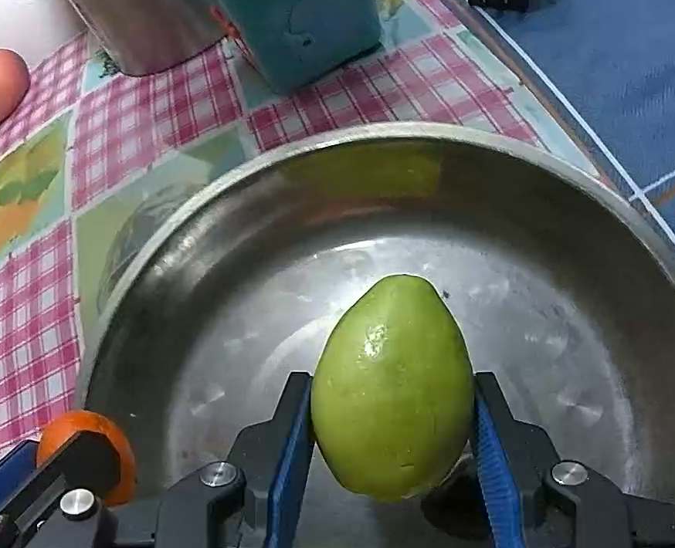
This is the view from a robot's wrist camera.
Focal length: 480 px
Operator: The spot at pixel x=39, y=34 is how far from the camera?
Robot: The camera is 35.9 cm from the spot at pixel x=39, y=34.
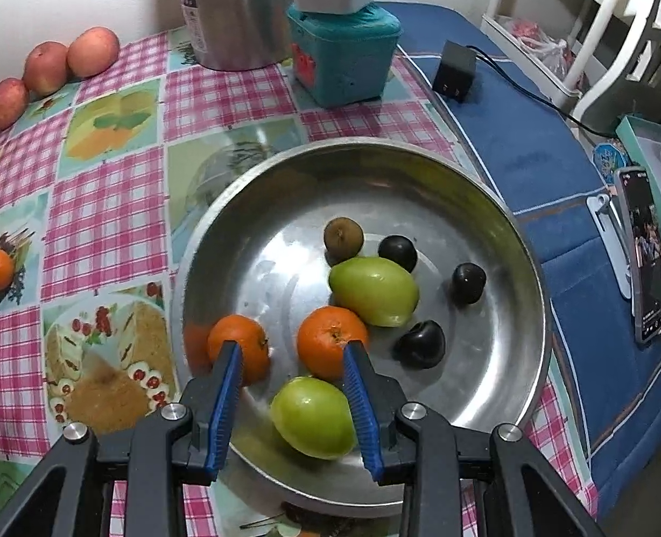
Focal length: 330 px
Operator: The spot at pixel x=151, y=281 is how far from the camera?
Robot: The camera is 20.3 cm from the spot at pixel x=151, y=281.
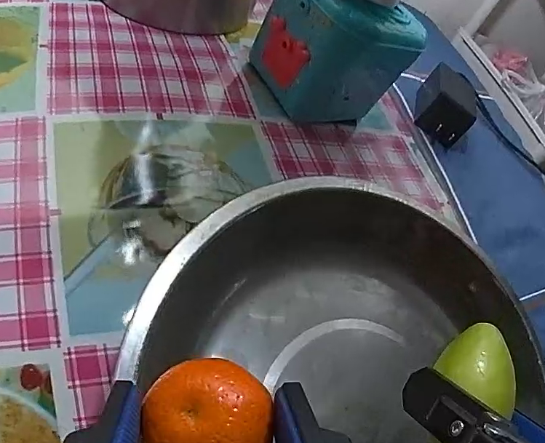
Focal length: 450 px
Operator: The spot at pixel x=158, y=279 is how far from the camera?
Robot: The camera is 15.1 cm from the spot at pixel x=158, y=279.
